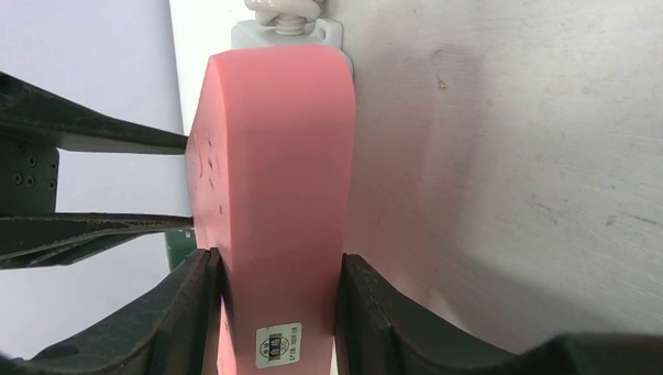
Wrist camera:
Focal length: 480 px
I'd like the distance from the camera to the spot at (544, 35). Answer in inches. 4.0
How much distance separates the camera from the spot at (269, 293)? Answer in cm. 11.7
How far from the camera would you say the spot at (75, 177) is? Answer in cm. 74.2
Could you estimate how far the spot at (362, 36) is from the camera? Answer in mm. 173
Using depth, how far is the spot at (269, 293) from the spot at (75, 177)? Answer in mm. 744
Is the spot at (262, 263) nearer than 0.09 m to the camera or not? No
